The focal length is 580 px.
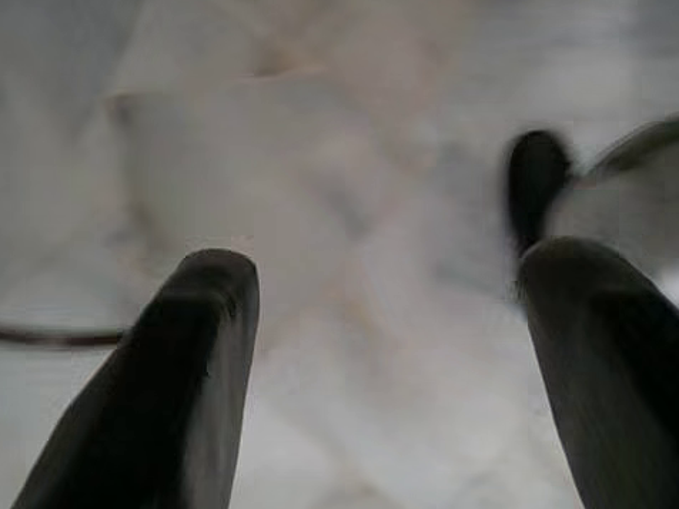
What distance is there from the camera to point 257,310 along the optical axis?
109mm

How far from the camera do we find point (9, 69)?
787 millimetres

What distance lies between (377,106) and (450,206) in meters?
0.126

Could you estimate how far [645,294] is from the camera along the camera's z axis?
0.246ft

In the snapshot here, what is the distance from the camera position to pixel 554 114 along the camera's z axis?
55.4cm

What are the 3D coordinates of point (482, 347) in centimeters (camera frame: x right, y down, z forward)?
(15.1, 9.8, 60.4)

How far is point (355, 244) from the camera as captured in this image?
609 mm

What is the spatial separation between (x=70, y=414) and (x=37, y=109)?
0.827 meters

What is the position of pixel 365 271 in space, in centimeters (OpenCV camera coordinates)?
(2.9, 1.9, 61.3)

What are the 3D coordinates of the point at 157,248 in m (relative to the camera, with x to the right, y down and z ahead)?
(-0.215, -0.006, 0.688)

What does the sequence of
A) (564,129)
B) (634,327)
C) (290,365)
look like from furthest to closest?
(290,365) → (564,129) → (634,327)

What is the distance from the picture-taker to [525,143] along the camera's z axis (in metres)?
0.561

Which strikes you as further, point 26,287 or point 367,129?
point 26,287

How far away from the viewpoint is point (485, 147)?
57.0cm

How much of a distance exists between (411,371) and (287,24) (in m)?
0.386

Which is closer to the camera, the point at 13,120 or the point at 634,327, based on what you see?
the point at 634,327

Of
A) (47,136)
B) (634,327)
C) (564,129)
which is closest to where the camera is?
(634,327)

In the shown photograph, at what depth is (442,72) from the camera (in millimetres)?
565

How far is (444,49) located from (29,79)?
566mm

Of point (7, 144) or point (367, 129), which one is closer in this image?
point (367, 129)

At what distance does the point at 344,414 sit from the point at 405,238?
0.209m

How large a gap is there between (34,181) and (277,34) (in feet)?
1.351

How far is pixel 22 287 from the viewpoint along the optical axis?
2.589 ft
